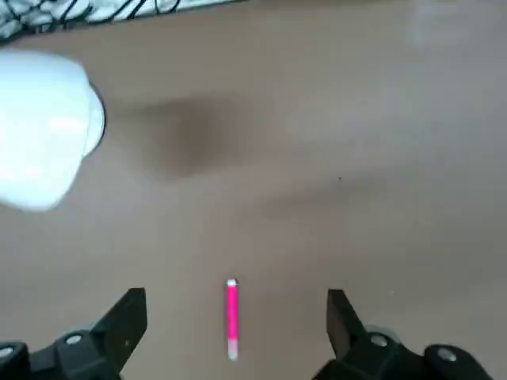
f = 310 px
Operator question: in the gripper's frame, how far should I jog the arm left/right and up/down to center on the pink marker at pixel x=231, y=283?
Left 34 millimetres, down 133 millimetres.
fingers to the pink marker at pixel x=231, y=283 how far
~349 millimetres.
